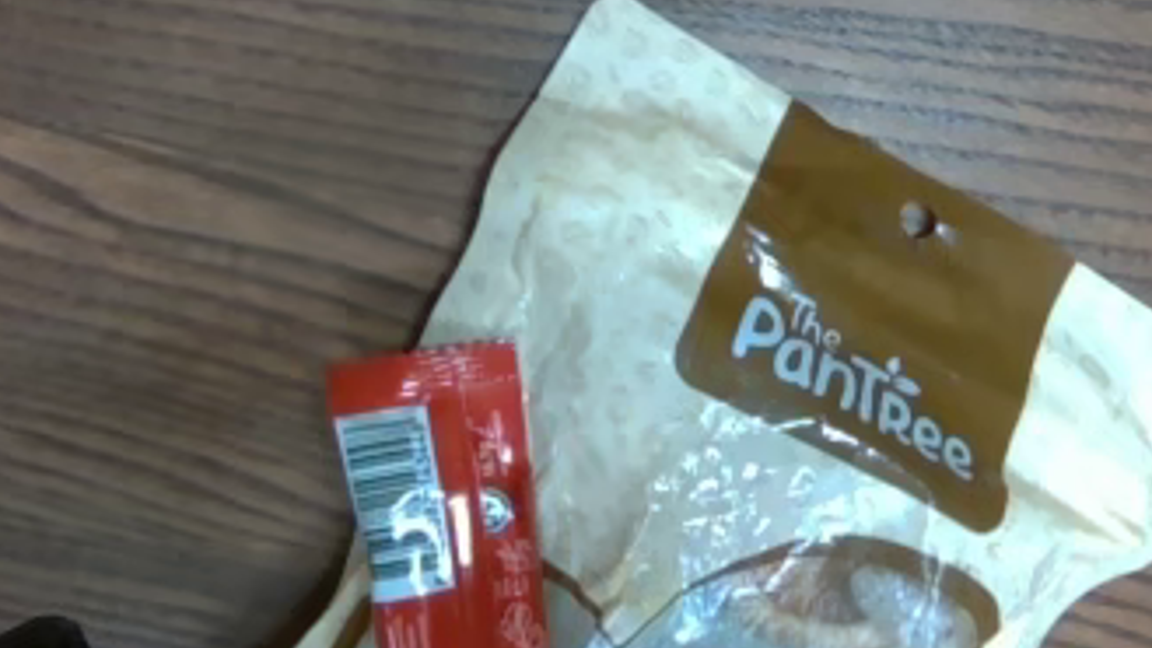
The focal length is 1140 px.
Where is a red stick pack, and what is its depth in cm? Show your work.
Position in the image: (428, 408)
Edges: (379, 647), (546, 623)
Size in pixels = sqrt((546 - 379)**2 + (647 - 623)**2) = 169 px
Real size ~ 2.8 cm
Distance = focal length * real size / size in pixels = 1140 * 2.8 / 169 = 18.9 cm
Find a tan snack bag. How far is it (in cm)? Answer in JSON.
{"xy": [873, 415], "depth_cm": 20.7}
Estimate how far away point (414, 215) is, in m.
0.22
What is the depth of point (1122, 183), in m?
0.24
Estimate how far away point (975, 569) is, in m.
0.21
